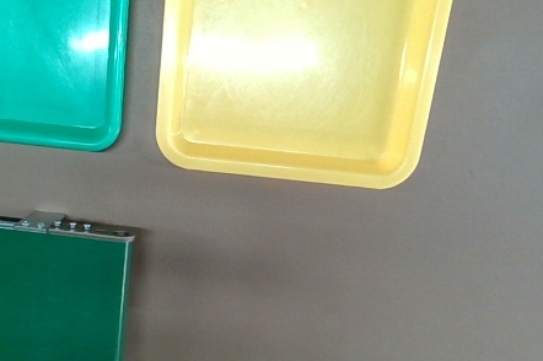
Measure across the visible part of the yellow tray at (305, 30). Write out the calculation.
Physical span ~ 26.3 cm
Edges: (164, 36), (439, 56)
Span in pixels = sqrt((439 - 164)**2 + (56 - 36)**2) = 276 px
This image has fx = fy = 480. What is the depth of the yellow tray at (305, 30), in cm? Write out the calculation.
Depth = focal length * physical span / span in pixels = 480 * 26.3 / 276 = 45.7 cm
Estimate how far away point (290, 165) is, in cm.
48.5
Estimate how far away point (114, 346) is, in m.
0.49
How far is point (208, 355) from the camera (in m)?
0.56
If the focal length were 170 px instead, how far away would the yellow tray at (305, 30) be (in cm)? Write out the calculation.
Depth = focal length * physical span / span in pixels = 170 * 26.3 / 276 = 16.2 cm
